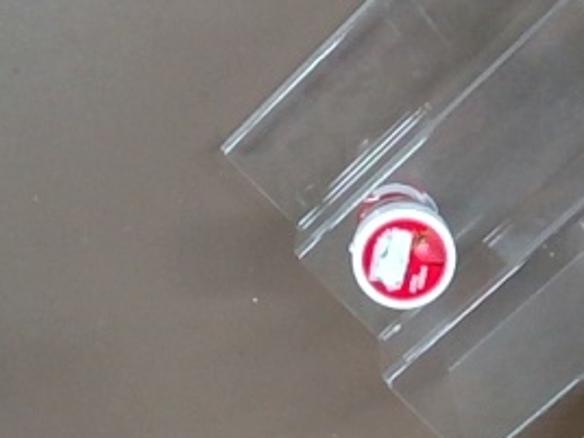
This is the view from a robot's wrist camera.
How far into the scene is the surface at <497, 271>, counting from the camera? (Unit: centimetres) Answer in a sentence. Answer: The distance between the lens and the surface at <497, 271> is 58.5 cm.
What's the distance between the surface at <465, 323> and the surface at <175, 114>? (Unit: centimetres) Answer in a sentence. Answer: The actual distance between the surface at <465, 323> and the surface at <175, 114> is close to 24.3 cm.
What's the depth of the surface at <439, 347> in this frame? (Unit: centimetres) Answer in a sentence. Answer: The surface at <439, 347> has a depth from the camera of 58.0 cm.
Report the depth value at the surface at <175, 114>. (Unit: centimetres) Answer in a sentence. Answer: The estimated depth of the surface at <175, 114> from the camera is 60.1 cm.
